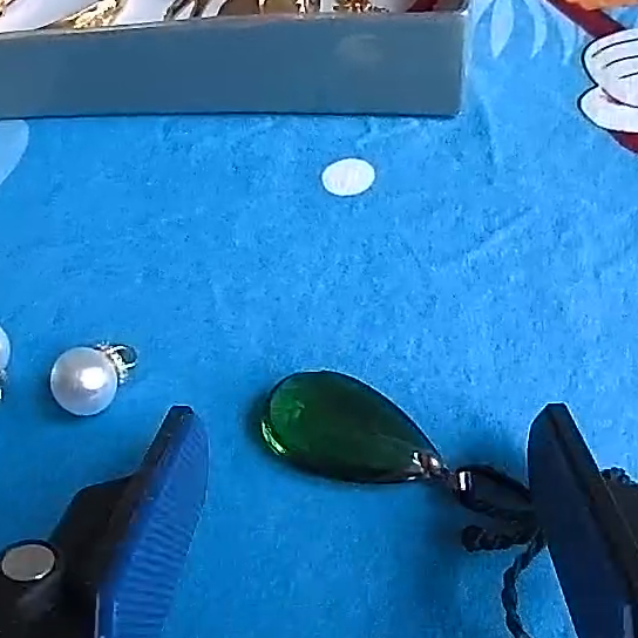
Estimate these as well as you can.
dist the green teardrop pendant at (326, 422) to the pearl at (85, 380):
4.8 cm
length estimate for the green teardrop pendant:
3.4 cm
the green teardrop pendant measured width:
1.8 cm
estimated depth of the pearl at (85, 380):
13.2 cm
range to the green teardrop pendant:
12.9 cm
